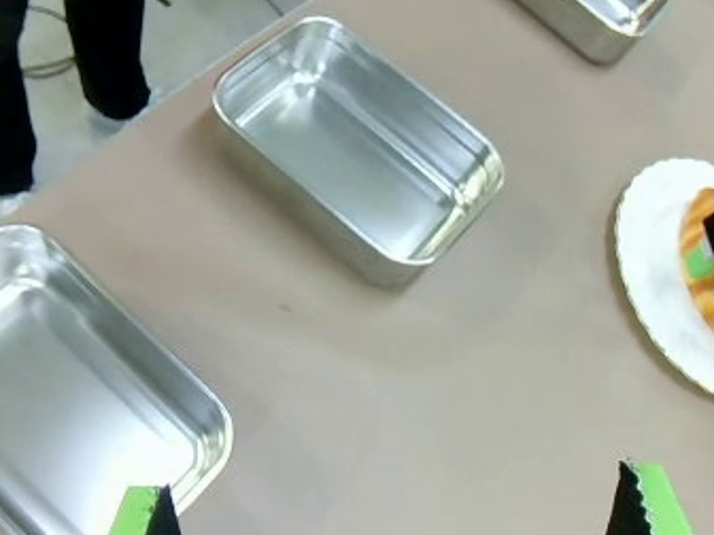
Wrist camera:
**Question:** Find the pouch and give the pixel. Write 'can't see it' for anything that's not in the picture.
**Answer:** can't see it

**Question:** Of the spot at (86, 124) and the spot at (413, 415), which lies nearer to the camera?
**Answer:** the spot at (413, 415)

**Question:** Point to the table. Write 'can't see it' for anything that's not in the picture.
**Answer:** (404, 385)

